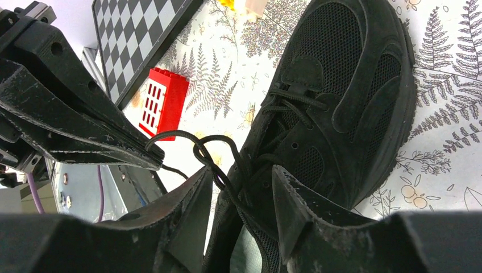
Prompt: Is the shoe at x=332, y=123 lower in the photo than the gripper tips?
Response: No.

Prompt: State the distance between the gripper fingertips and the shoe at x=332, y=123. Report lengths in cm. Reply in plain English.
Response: The gap from the gripper tips to the shoe at x=332, y=123 is around 6.3 centimeters.

